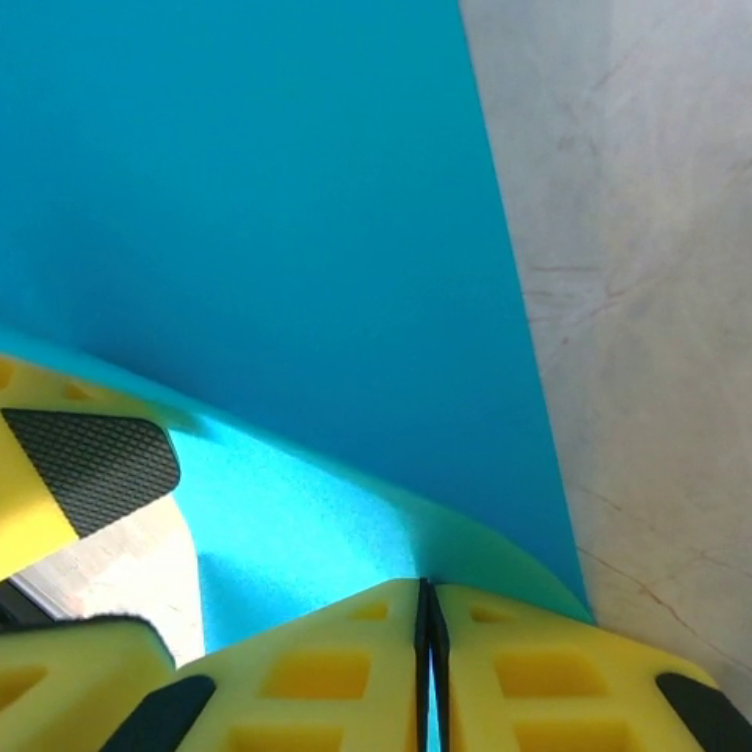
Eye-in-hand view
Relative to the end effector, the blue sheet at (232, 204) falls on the left.
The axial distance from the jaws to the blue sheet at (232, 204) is 0.7 cm.
